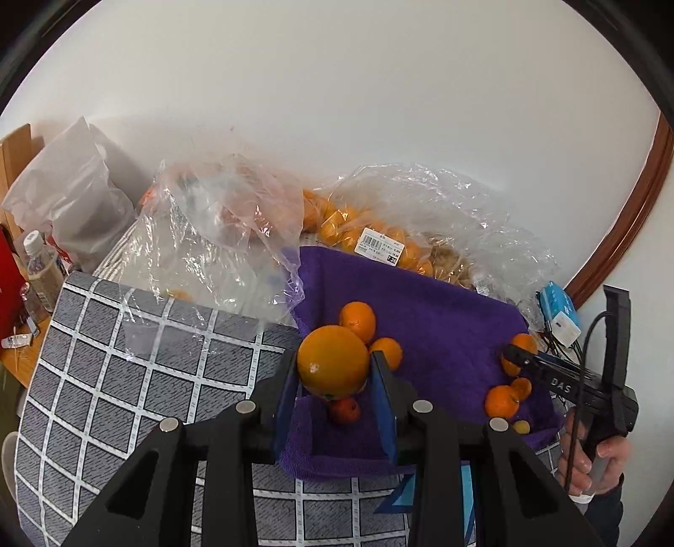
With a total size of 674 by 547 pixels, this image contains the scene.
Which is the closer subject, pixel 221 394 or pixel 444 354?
pixel 221 394

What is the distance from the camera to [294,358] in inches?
4.26

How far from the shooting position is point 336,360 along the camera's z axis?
10.3 centimetres

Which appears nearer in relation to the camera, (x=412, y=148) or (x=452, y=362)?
(x=452, y=362)

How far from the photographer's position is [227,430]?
64mm

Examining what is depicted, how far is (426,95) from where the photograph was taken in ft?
0.870

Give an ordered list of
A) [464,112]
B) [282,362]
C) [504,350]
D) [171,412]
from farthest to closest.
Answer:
[464,112] > [504,350] > [171,412] > [282,362]

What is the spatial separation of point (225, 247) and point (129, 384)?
15.0cm

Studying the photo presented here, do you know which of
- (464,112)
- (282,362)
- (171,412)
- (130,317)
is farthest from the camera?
(464,112)

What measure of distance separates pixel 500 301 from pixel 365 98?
1.138ft

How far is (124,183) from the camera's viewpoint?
338 mm

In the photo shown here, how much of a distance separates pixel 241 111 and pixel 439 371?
0.421 m

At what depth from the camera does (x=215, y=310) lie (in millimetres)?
207

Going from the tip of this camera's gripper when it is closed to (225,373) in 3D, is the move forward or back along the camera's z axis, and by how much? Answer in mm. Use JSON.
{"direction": "forward", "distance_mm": 52}

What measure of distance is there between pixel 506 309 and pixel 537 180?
0.259m

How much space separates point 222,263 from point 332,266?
0.357 feet

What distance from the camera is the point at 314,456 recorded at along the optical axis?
0.132m

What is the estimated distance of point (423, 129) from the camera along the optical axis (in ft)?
0.993

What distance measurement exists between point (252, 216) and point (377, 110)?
231 mm

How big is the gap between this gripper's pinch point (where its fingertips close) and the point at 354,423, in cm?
9.0

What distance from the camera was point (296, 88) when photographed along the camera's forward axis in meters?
0.268

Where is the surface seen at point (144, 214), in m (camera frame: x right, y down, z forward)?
(-0.177, -0.073, 0.187)

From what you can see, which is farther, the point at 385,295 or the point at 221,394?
the point at 385,295

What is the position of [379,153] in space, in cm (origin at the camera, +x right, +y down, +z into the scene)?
(6.9, -20.3, 33.4)

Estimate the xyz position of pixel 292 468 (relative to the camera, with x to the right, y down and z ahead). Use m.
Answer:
(-0.025, 0.110, 0.132)

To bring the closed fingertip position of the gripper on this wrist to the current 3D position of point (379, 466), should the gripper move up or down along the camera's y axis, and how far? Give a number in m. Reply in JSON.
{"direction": "down", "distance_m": 0.079}

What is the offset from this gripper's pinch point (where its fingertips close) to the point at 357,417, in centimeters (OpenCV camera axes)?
(1.9, 6.0, 4.7)
